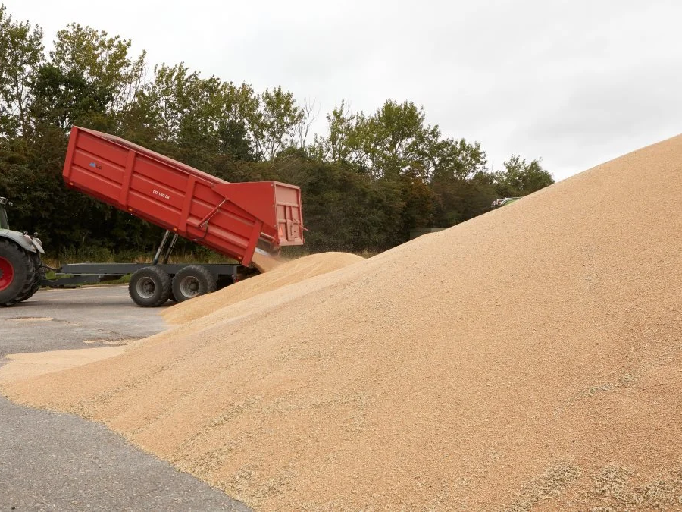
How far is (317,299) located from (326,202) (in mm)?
27396

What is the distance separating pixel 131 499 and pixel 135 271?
1042cm

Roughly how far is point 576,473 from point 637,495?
0.25 metres

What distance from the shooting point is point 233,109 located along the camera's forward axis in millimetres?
41034

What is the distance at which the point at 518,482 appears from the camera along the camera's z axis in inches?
118

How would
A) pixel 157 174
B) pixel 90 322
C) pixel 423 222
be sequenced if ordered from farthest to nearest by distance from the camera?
pixel 423 222, pixel 157 174, pixel 90 322

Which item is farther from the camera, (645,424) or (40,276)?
(40,276)

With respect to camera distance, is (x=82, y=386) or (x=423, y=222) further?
(x=423, y=222)

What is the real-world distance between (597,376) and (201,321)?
534 cm

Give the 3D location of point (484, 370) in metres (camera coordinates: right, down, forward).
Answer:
(0.77, 0.62, 3.77)

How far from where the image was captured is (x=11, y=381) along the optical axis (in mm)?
6008

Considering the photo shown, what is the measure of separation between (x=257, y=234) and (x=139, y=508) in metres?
9.41

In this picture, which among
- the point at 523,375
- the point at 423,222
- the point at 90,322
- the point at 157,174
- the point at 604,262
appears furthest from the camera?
the point at 423,222

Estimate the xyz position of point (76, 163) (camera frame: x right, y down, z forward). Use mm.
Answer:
(-5135, -1800, 13080)

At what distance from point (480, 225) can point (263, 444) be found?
3.41 metres

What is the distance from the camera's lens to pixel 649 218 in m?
4.73

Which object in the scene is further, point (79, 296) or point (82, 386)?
point (79, 296)

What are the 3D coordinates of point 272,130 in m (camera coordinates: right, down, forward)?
(-4.37, -7.99, 43.41)

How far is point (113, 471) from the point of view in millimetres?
3749

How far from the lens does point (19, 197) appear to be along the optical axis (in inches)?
771

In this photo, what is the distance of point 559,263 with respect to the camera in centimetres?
464

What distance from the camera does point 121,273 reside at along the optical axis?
13323 millimetres

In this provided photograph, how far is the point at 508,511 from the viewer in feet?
9.38
